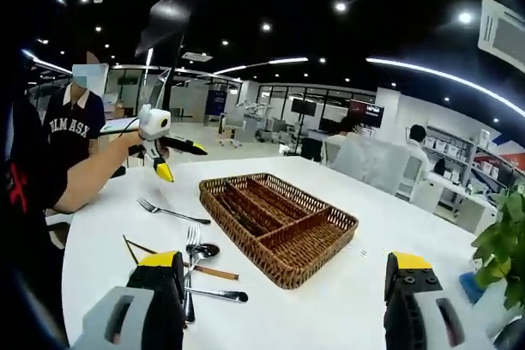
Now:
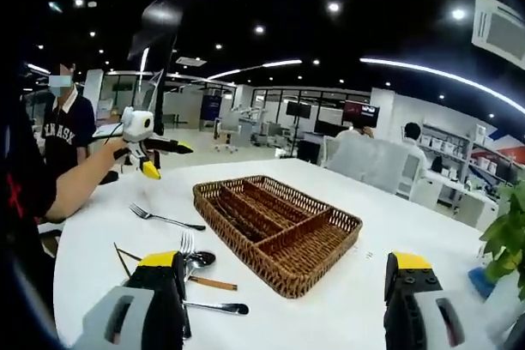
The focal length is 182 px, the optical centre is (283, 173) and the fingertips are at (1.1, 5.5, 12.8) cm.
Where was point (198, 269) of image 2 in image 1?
[203, 260]
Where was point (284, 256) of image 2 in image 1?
[283, 250]
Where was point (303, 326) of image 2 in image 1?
[297, 315]
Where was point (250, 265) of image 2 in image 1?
[252, 257]
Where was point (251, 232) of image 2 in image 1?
[253, 227]
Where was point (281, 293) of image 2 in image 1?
[278, 284]
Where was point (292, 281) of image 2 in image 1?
[289, 273]
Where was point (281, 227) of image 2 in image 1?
[282, 223]
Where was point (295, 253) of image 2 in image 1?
[293, 248]
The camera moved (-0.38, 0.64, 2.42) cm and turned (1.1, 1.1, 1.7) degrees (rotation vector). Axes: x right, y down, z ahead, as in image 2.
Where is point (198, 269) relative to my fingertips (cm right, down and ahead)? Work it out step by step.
Same point in image 1: (203, 260)
Lens distortion: too large to triangulate
Estimated depth ≈ 23.9 cm
Right of the camera ≈ -13.6 cm
Down from the camera ≈ 15.5 cm
Offset = (right, down, depth) − fingertips = (-13.6, 15.5, 23.9) − (1.1, 5.5, 12.8) = (-14.7, 10.0, 11.1) cm
Is that point where the fingertips would close? no
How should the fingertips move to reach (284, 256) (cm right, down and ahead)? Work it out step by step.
Same point in image 1: (283, 250)
Lens distortion: small
Without the rotation = (283, 250) rotated by (-1.1, -1.1, -1.7) degrees = (282, 254)
Parallax in x = 282 − 284 = -2 px, too small to triangulate
Estimated depth ≈ 30.2 cm
Right of the camera ≈ 0.2 cm
Down from the camera ≈ 15.0 cm
Offset = (right, down, depth) − fingertips = (0.2, 15.0, 30.2) − (1.1, 5.5, 12.8) = (-0.9, 9.5, 17.4) cm
Is that point where the fingertips would close? no
